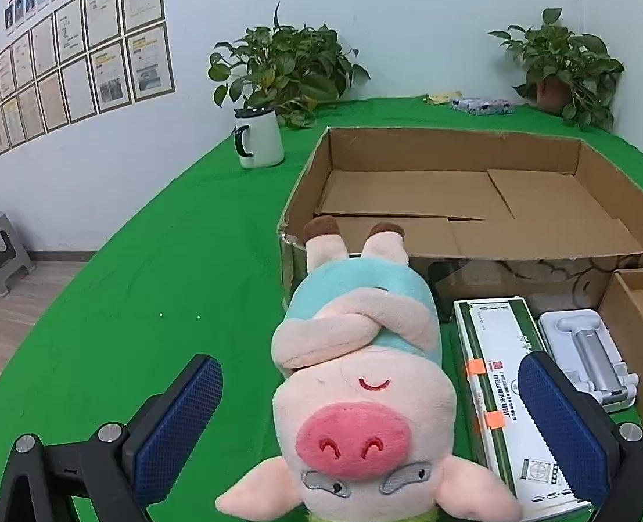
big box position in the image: (491, 196)
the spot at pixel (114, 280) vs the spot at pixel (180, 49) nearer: the spot at pixel (114, 280)
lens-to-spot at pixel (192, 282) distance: 15.6 inches
